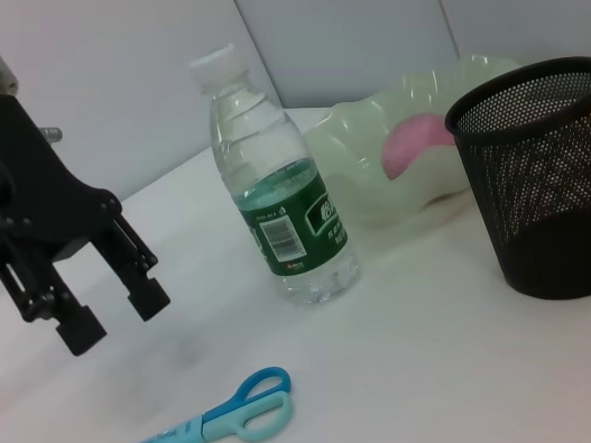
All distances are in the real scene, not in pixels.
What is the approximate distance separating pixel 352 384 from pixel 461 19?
1.344 ft

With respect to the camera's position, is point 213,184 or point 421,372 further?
point 213,184

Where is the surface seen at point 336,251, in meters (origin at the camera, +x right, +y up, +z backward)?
(0.028, -0.020, -0.453)

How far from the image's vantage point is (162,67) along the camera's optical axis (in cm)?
92.5

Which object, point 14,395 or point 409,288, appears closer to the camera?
point 409,288

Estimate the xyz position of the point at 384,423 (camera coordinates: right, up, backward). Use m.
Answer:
(0.044, -0.100, -0.339)

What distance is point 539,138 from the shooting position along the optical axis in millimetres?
321

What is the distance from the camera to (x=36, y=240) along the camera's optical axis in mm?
353

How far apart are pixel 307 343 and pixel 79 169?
0.57 metres

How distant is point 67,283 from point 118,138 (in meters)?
0.27

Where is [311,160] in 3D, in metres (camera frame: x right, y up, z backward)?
(0.010, 0.039, -0.439)

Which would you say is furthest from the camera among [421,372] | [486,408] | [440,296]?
[440,296]

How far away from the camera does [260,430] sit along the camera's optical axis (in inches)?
14.57

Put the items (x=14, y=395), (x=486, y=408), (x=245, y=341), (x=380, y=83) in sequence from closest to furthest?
1. (x=486, y=408)
2. (x=245, y=341)
3. (x=14, y=395)
4. (x=380, y=83)

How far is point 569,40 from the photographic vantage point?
0.56m

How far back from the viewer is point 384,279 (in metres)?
0.46

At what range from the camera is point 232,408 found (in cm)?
38.9

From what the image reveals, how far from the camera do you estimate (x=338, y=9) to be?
0.79 meters

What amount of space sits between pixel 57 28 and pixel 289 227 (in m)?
0.56

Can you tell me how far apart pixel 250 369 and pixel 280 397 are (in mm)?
54

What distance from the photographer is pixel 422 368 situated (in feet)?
1.19

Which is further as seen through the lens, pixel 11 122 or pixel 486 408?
pixel 11 122
